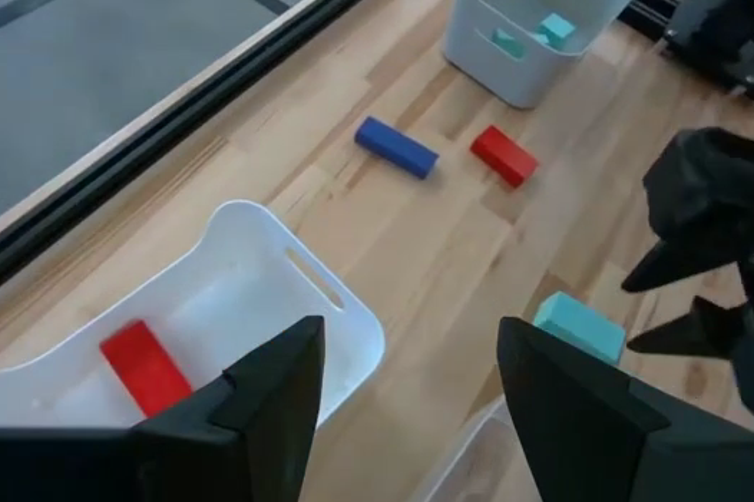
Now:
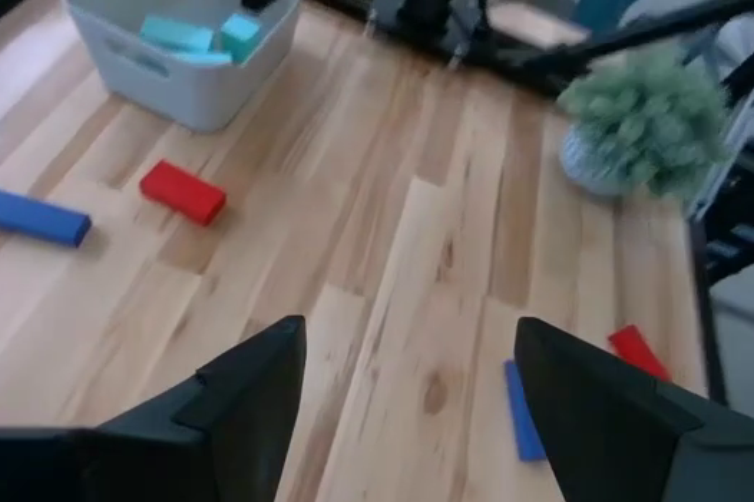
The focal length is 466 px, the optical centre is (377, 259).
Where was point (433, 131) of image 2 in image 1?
hidden
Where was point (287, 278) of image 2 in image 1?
[577, 247]
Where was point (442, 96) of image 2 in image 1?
[720, 121]
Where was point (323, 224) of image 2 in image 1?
[608, 210]
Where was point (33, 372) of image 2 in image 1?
[393, 264]
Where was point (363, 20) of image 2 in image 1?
[654, 37]
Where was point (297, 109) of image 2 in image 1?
[591, 106]
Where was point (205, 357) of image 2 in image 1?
[512, 291]
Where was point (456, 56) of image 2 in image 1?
[744, 85]
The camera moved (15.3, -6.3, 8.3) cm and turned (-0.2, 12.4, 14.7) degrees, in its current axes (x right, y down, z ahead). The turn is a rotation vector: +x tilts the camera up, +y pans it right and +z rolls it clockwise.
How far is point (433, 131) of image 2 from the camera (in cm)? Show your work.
In image 1: hidden, so can't triangulate
Depth by eye ≈ 50.2 cm
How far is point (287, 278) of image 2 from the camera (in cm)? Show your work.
In image 1: (577, 247)
Lens distortion: small
Corrected for the turn = (577, 247) rotated by (0.2, -12.4, -14.7) degrees = (458, 211)
Shift in x = 458 - 287 = 171 px
Pixels from centre = 458 - 377 = 81 px
Depth = (focal length × move right - pixels from centre × move ahead) / shift = (466 × 15.3 - 81 × 8.3) / 171 = (7129.8 - 672.3) / 171 = 6457.5 / 171 = 37.8 cm
